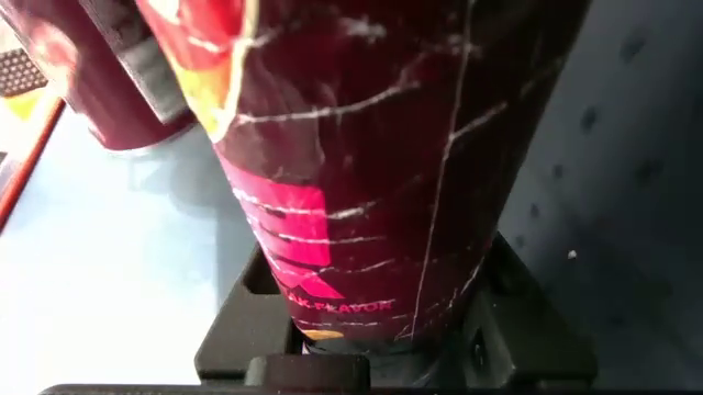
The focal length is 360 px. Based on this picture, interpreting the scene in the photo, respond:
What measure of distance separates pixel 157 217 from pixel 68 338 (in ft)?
0.272

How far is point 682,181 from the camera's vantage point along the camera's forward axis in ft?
0.328

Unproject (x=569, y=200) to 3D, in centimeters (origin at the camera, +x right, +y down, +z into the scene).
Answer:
(8.7, 0.1, 14.1)

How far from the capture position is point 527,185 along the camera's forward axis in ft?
0.533

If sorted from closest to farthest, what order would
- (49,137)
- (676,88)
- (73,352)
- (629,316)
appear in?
(676,88), (629,316), (73,352), (49,137)

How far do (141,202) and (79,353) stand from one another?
0.103 m

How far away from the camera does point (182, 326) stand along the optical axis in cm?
19.2

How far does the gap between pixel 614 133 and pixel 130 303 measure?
0.243 meters

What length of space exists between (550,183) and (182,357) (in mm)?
193

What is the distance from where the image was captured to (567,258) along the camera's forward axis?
15.0 cm

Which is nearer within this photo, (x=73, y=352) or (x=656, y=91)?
(x=656, y=91)

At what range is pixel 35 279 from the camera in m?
0.216

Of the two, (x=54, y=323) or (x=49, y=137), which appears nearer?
(x=54, y=323)

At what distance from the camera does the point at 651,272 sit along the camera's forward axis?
0.115m

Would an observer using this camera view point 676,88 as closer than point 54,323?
Yes

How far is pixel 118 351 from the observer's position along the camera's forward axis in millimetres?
186

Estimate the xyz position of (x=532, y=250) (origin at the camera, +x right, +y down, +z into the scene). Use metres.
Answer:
(0.086, 0.026, 0.169)

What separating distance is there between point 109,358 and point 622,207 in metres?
0.240

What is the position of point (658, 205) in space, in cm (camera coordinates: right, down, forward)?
(9.4, 0.3, 10.8)

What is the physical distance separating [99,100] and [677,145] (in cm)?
25.9

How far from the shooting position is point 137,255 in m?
0.224

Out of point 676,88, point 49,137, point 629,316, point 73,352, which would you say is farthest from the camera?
point 49,137

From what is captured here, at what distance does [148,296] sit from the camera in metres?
0.205
